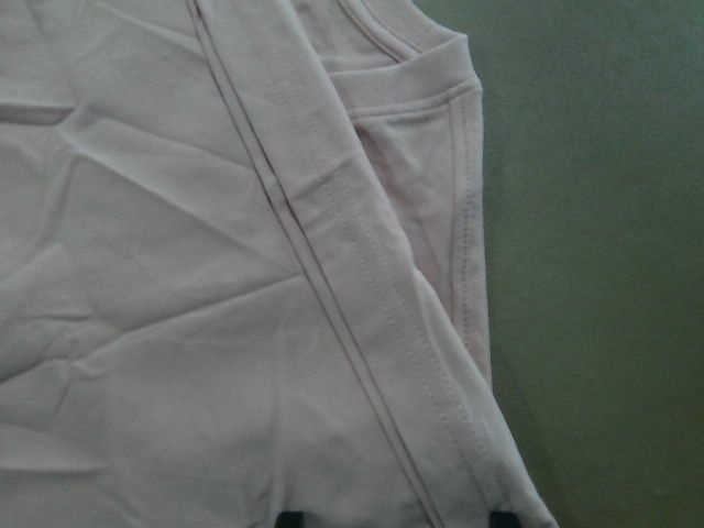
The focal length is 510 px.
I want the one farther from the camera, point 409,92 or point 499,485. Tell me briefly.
For point 409,92 versus point 499,485, the deeper object is point 409,92.
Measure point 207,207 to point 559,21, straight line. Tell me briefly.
The estimated distance from point 559,21 to point 207,207 is 6.0 in.
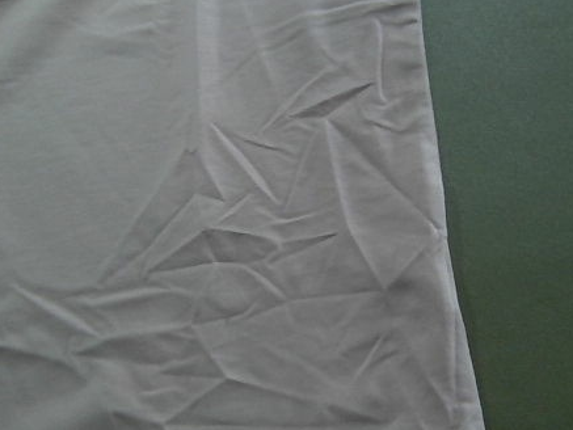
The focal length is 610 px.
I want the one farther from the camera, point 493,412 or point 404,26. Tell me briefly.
For point 493,412 versus point 404,26, the deeper object is point 404,26.
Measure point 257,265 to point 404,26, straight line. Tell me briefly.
The estimated distance from point 404,26 to point 257,265 is 5.3 in.
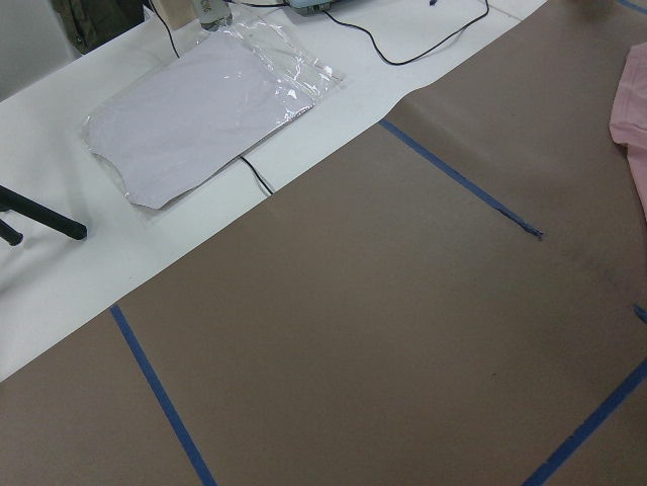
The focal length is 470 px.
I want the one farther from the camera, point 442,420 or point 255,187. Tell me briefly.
For point 442,420 versus point 255,187, the deeper object is point 255,187.
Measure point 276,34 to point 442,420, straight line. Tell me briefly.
The estimated distance from point 442,420 to point 276,34 is 31.3 in.
